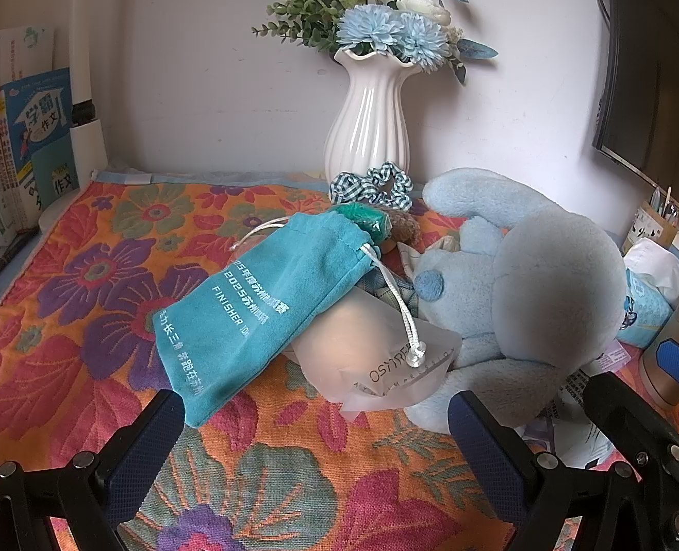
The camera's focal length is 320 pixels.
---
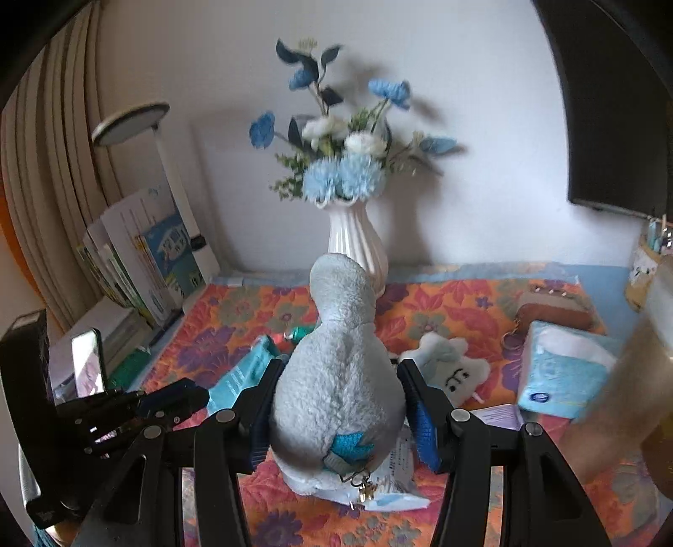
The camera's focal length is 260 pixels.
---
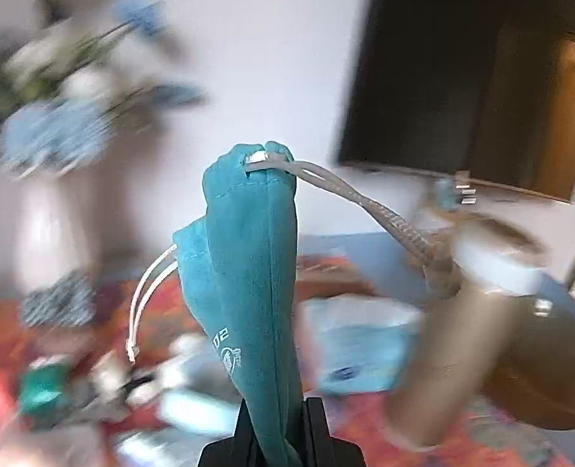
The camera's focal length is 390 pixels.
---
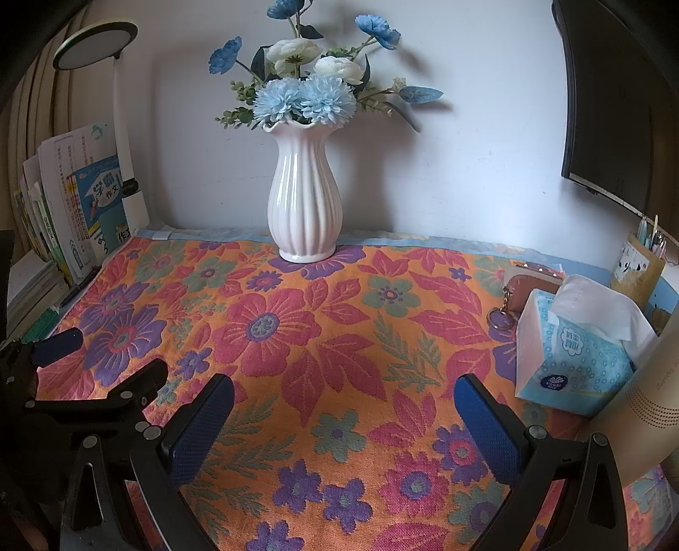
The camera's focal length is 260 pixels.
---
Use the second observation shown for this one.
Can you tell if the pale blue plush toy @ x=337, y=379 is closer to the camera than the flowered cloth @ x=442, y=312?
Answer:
Yes.
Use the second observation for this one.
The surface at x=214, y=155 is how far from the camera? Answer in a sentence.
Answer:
From where the picture was taken, the surface at x=214, y=155 is about 433 millimeters away.
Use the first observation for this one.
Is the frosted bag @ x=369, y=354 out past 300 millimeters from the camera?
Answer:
No.
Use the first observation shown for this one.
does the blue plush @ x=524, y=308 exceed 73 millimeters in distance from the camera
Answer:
Yes.
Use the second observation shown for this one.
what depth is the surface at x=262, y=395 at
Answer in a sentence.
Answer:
In camera coordinates, the surface at x=262, y=395 has a depth of 87 millimeters.
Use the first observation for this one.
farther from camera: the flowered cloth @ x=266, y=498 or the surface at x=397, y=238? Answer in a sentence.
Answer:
Of the two, the flowered cloth @ x=266, y=498 and the surface at x=397, y=238, the farther is the surface at x=397, y=238.
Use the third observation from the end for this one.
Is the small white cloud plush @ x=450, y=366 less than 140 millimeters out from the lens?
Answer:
No.
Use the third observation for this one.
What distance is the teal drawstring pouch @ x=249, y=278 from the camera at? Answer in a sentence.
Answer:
The camera sees the teal drawstring pouch @ x=249, y=278 at a depth of 93 millimeters.
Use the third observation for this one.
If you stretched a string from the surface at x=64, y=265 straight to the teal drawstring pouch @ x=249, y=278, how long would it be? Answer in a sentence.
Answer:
The vector from the surface at x=64, y=265 to the teal drawstring pouch @ x=249, y=278 has a length of 310 millimeters.
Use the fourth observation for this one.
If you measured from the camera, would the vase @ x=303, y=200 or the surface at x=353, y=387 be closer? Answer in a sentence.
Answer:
Depth-wise, of the vase @ x=303, y=200 and the surface at x=353, y=387, the nearer is the surface at x=353, y=387.
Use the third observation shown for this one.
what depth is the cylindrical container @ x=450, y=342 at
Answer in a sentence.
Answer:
The estimated depth of the cylindrical container @ x=450, y=342 from the camera is 251 millimeters.
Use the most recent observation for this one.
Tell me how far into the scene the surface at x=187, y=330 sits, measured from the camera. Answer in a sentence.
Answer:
Seen from the camera, the surface at x=187, y=330 lies at a depth of 215 millimeters.
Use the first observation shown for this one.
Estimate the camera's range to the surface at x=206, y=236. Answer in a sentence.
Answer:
Relative to the camera, the surface at x=206, y=236 sits at a depth of 259 millimeters.
